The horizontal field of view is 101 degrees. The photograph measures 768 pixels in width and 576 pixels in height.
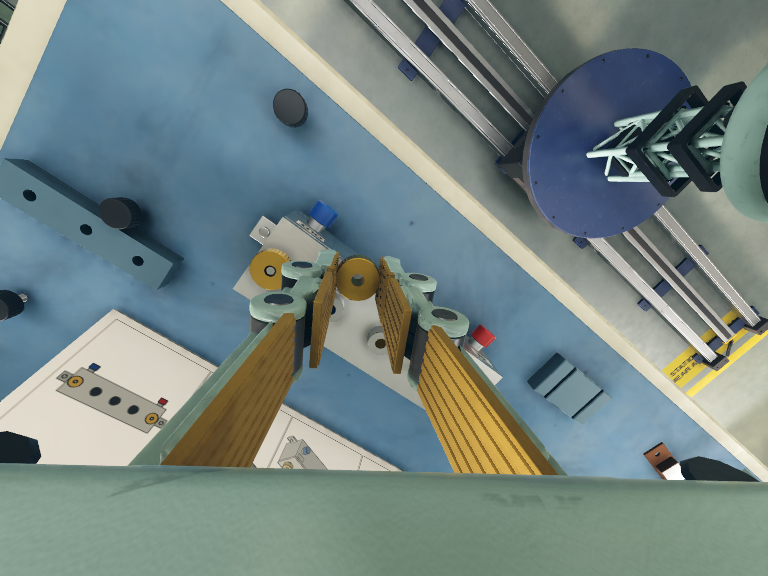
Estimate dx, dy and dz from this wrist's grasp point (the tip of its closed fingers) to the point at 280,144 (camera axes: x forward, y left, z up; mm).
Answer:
(79, 75, 126)

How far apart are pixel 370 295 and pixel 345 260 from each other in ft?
0.095

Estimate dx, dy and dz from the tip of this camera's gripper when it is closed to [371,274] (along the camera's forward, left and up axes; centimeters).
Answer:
(1.0, -0.8, 0.8)

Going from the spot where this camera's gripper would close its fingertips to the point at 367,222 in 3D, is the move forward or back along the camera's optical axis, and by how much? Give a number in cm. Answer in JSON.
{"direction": "forward", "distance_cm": 10.8}

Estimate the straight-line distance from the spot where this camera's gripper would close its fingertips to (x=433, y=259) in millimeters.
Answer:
145

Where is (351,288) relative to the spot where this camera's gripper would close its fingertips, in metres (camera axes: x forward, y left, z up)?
(0.012, 0.005, -0.001)

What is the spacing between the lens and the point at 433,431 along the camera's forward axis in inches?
15.66

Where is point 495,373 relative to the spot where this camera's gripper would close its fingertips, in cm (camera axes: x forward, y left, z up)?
(10.1, -12.2, -8.2)

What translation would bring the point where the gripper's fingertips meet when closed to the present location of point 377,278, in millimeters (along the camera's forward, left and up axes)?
(11, -12, 6)

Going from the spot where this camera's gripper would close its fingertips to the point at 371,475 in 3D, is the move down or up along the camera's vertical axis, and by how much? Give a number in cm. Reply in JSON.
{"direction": "down", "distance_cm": 1.9}

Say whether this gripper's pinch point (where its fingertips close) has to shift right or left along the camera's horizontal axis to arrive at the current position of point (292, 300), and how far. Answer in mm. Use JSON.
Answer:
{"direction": "left", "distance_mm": 19}

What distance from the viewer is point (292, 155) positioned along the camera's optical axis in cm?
28.2

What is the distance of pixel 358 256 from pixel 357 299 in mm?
29

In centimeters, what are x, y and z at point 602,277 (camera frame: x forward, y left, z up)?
(130.5, -90.1, 4.3)

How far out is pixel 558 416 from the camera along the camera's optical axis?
40.6 centimetres

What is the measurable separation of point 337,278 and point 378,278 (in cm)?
2.7

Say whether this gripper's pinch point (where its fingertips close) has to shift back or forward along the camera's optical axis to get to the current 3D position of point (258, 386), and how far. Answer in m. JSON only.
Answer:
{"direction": "back", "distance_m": 0.113}

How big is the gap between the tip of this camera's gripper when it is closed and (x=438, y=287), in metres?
0.154

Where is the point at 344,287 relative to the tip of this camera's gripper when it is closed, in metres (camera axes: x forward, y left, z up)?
(0.011, 0.010, 0.000)

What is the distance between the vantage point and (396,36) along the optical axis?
0.945 metres
